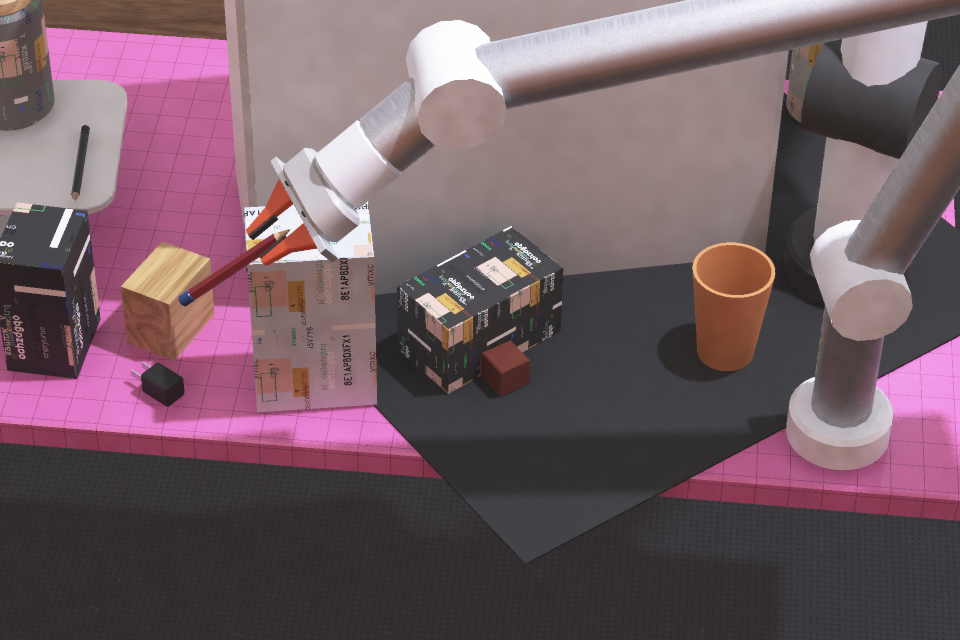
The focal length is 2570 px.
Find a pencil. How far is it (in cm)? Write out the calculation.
Position in the image: (229, 269)
Endpoints: (180, 302), (289, 229)
Span in the image = √((289 - 180)² + (302 - 229)²) = 131 px
Actual span ≈ 10.0 cm
Depth = focal length · actual span / span in the image = 2570 · 10.0 / 131 = 196.2 cm
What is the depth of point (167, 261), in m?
2.175
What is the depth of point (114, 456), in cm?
334.2
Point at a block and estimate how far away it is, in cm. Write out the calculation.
Position in the image: (505, 368)
Endpoints: (483, 378), (527, 358)
Span in the image = √((527 - 483)² + (378 - 358)²) = 48 px
Actual span ≈ 4.2 cm
Depth = focal length · actual span / span in the image = 2570 · 4.2 / 48 = 224.9 cm
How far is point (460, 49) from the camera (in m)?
1.837
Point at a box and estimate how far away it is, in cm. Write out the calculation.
Position in the image: (478, 307)
Endpoints: (401, 352), (558, 264)
Span in the image = √((558 - 401)² + (352 - 264)²) = 180 px
Actual span ≈ 15.3 cm
Depth = focal length · actual span / span in the image = 2570 · 15.3 / 180 = 218.4 cm
